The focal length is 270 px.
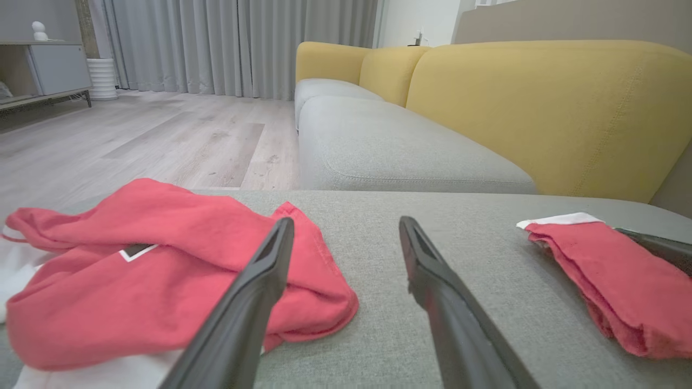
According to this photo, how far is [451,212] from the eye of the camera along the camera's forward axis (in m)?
0.350

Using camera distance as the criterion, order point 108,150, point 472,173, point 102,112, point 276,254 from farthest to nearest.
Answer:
point 102,112 → point 108,150 → point 472,173 → point 276,254

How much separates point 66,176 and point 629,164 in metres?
1.938

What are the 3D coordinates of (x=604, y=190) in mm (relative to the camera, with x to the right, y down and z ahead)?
(624, -39, 616)

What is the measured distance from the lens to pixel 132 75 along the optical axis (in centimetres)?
291.1

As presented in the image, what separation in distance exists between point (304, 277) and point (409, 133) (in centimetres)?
67.9

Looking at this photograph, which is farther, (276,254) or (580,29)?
(580,29)

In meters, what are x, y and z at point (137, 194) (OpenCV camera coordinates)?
(-0.159, -0.009, 0.195)

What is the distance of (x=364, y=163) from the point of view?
22.77 inches

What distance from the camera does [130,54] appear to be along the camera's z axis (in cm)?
280.8

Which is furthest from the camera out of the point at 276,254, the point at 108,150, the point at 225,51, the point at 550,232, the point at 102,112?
the point at 225,51

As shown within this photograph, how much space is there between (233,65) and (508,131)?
10.714 feet

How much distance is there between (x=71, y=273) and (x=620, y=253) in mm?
411

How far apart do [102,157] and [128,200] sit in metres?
1.557

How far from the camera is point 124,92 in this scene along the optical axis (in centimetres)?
278.5

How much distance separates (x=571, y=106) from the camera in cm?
62.3

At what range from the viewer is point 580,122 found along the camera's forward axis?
1.983 feet

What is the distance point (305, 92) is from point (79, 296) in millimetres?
1813

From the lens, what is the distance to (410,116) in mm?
1096

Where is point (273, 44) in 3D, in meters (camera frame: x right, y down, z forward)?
(-0.868, -1.921, 3.064)

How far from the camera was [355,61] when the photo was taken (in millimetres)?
2495

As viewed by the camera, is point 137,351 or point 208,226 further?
point 208,226

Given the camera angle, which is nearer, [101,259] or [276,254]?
[276,254]
